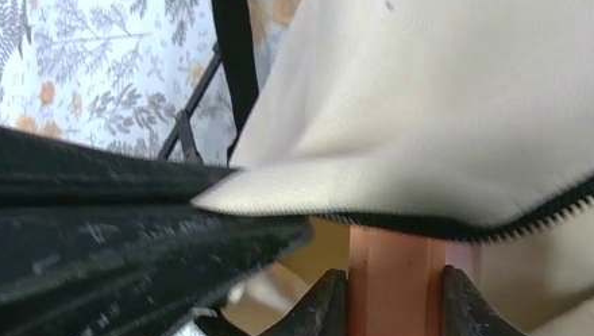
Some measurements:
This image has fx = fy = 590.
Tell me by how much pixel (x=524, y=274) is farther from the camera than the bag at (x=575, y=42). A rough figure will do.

2 inches

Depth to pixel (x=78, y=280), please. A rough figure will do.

5 inches

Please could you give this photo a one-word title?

Unzipped

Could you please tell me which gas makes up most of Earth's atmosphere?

Nitrogen

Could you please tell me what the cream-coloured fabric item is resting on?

A floral-patterned surface

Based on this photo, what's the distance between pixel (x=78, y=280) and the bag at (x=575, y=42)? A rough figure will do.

4 inches

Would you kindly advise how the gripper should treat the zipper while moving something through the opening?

Keep the opening held wide and move slowly so nothing snags on the zipper teeth.

